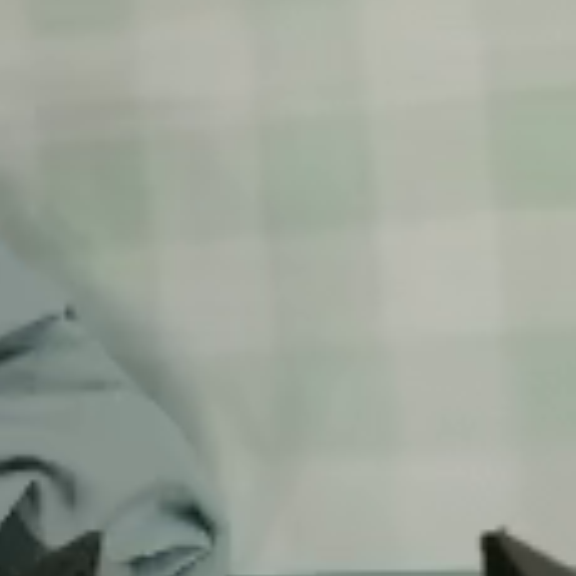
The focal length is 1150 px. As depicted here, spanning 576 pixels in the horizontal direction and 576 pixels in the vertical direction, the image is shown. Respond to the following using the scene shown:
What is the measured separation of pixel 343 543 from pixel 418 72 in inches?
6.44

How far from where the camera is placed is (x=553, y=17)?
1.284ft

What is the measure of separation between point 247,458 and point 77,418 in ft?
0.208

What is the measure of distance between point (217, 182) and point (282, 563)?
0.135m

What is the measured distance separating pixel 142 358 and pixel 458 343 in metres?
0.111

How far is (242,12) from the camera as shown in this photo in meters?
0.409

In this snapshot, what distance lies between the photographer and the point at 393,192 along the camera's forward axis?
395mm

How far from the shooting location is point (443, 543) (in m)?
0.385

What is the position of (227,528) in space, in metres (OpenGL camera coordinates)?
(-0.021, -0.084, -0.397)

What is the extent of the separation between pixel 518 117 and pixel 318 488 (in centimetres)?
14.3

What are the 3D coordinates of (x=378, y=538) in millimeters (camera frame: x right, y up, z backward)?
(31, -86, -389)

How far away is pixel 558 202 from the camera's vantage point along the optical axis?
0.385 m

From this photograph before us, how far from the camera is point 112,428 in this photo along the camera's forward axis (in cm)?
40.6

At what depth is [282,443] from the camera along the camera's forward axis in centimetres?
39.6

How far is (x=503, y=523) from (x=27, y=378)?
0.175 metres

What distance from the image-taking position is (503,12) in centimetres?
39.4

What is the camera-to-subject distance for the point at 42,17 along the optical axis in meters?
0.421

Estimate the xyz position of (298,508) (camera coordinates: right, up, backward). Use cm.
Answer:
(0.3, -7.6, -39.4)
